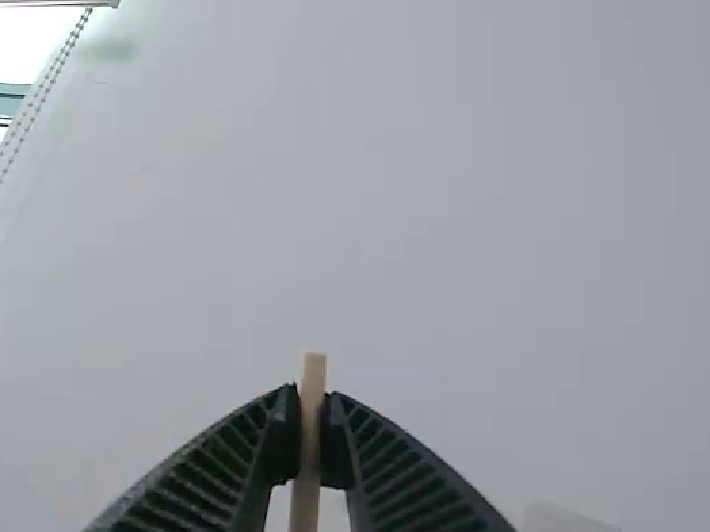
distance camera to the white wall at <450, 157> (cm) = 57
the surface at <370, 276> depth value (cm) = 52
distance from camera to the surface at <645, 14> (cm) = 59
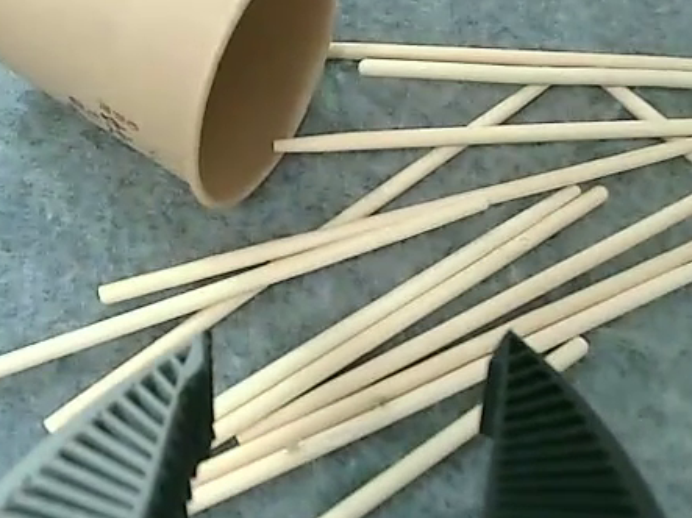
distance camera to the chopsticks at <449, 281> (cm) = 19
the surface at <458, 127> depth value (cm) = 21
distance from camera to the surface at <196, 306> (cm) = 18
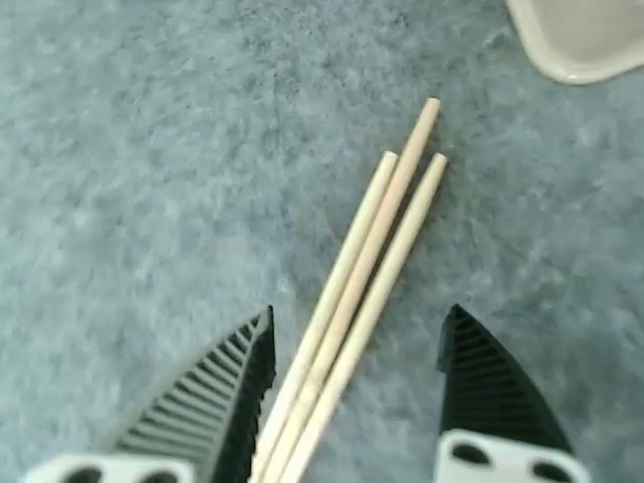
distance camera to the chopsticks at <387, 226> (cm) = 15
the surface at <145, 142> depth value (cm) = 16
distance from camera to the surface at <555, 447> (cm) = 7
